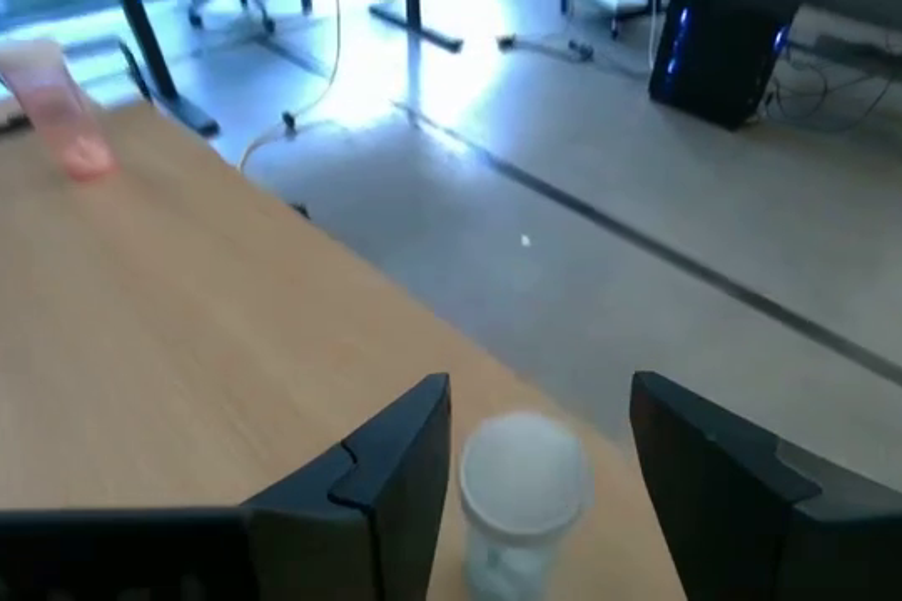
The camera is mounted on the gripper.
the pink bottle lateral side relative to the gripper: left
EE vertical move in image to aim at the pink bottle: up
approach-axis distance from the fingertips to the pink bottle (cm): 17.0
